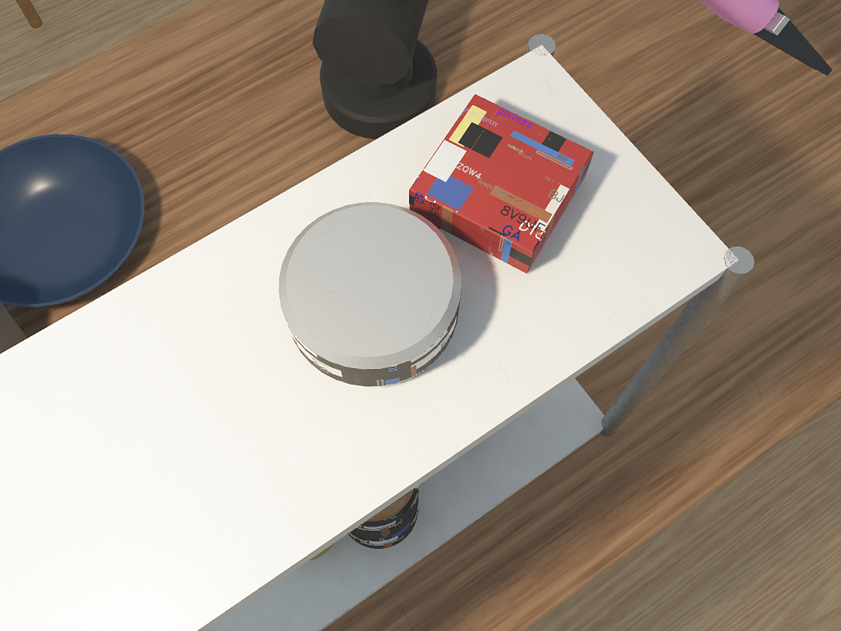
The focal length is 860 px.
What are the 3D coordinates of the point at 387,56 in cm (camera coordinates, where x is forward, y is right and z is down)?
(74.5, -2.9, -22.3)

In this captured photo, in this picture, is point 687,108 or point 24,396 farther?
point 687,108

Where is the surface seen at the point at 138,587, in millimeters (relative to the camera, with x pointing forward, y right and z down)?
(379, -124, 119)

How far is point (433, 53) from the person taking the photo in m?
0.90

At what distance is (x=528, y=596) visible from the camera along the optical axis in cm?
69.1

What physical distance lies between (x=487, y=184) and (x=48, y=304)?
0.47 meters

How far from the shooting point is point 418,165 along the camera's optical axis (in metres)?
0.46

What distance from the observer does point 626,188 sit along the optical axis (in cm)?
45.7

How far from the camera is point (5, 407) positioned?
41.0 cm

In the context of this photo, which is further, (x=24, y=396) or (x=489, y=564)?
(x=489, y=564)

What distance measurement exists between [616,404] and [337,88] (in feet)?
1.33

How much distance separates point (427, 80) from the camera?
839 mm

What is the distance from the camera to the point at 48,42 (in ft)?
6.61

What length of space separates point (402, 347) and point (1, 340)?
0.43 m

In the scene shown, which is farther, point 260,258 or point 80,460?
point 260,258

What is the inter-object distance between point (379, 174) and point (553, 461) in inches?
13.81

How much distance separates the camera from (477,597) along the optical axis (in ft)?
2.27
